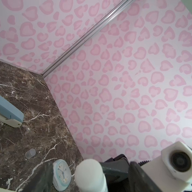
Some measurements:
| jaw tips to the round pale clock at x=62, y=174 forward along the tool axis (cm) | 23 |
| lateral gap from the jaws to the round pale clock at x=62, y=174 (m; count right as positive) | -0.11 |
